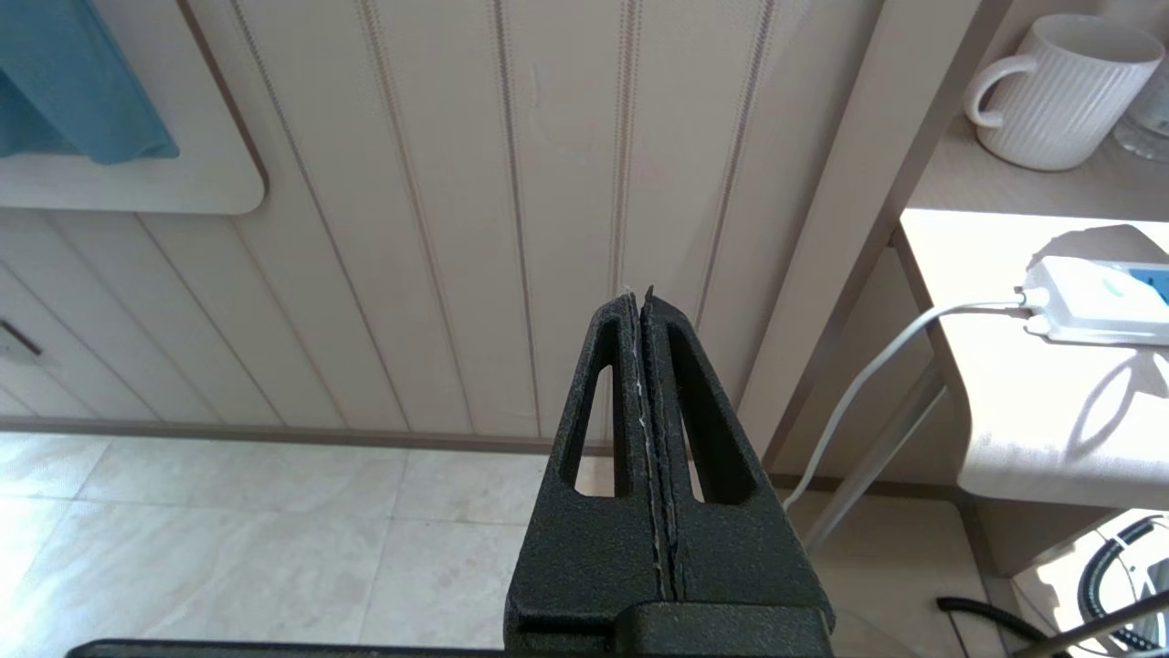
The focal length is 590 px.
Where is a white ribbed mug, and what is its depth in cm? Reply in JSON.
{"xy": [1056, 92], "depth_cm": 46.0}
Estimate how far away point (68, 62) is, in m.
0.63
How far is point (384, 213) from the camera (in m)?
0.79
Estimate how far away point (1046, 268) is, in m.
0.39
